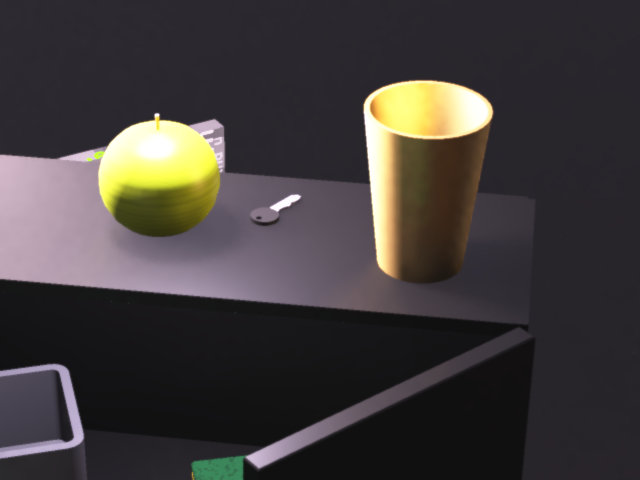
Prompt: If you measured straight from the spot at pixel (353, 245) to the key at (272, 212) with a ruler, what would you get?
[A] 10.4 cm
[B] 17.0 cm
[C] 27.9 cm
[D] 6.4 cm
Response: D

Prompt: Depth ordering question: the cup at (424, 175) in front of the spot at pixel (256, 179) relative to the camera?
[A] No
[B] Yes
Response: B

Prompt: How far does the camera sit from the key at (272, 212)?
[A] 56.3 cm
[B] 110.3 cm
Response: B

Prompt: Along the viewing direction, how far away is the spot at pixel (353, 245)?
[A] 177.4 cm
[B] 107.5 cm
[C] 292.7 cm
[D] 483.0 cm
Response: B

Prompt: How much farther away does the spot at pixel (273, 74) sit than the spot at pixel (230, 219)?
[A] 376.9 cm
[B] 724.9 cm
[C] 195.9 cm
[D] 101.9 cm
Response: A

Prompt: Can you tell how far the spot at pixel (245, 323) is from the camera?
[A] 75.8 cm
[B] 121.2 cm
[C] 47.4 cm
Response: B

